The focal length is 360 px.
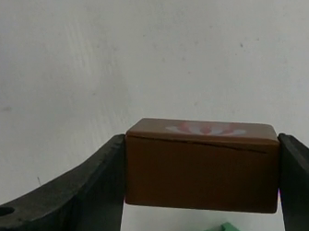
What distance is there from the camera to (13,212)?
7.9 cm

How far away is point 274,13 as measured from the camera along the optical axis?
35.2cm

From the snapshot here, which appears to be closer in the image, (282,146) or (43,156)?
(282,146)

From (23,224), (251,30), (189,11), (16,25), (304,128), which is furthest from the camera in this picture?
(304,128)

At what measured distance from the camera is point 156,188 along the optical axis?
141 millimetres

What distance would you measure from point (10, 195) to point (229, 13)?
0.797 ft

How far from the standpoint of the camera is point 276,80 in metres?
0.362

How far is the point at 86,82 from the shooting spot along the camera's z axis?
0.307m

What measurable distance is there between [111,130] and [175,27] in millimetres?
108

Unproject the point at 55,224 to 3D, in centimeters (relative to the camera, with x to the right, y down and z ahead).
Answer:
(-2.0, 2.2, 7.9)

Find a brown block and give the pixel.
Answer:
(202,166)

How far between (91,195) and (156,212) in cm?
25.1

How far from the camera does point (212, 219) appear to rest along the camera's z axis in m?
0.361

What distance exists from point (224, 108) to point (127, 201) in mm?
222

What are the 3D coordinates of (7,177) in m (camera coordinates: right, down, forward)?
(-0.110, 0.047, 0.299)

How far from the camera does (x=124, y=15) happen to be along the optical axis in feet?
1.010

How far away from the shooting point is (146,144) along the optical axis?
13.7 cm

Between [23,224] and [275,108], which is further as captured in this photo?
[275,108]
